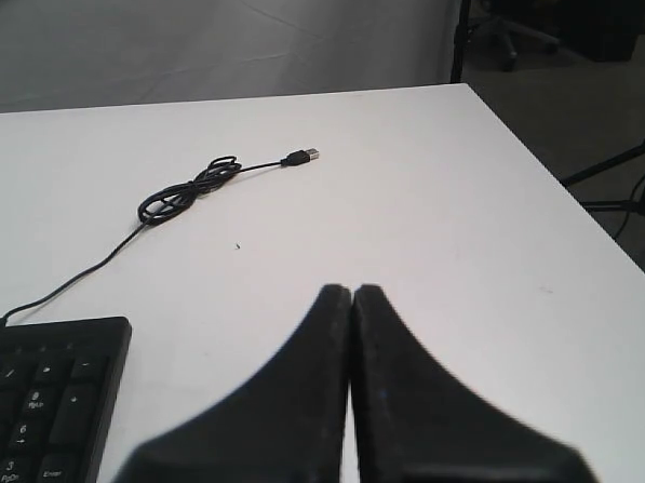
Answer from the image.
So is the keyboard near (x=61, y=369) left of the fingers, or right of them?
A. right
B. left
B

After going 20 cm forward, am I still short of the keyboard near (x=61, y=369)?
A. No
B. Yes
A

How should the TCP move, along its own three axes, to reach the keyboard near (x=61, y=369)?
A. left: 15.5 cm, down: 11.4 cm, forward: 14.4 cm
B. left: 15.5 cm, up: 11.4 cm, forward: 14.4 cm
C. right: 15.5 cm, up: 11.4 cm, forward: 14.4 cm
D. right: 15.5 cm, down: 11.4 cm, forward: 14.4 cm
A

